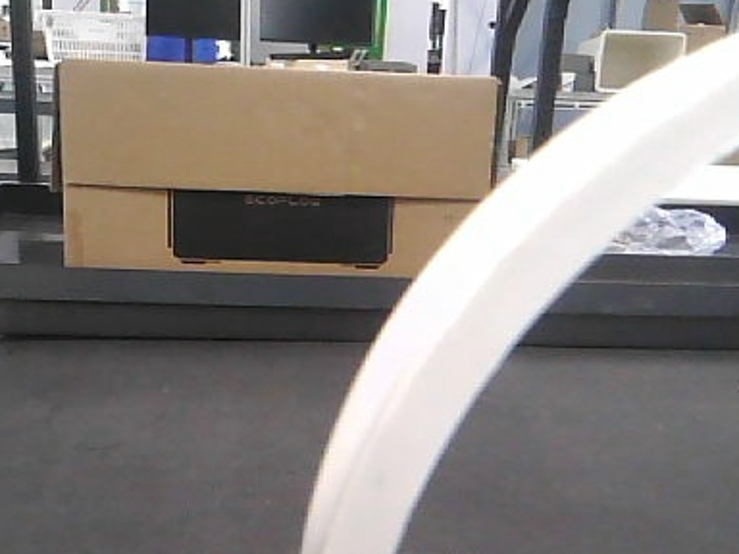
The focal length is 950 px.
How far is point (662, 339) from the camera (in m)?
1.049
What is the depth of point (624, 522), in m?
0.688
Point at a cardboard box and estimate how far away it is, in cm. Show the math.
Pixel: (195, 166)
Edges: (63, 163), (490, 177)
Apparent size = sqrt((490 - 63)^2 + (177 - 163)^2) = 427 px
True size: about 44.8 cm
Depth = focal length * true size / apparent size = 950 * 44.8 / 427 = 99.7 cm
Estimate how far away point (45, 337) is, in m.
1.014
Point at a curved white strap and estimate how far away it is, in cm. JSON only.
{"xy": [541, 227], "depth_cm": 8.3}
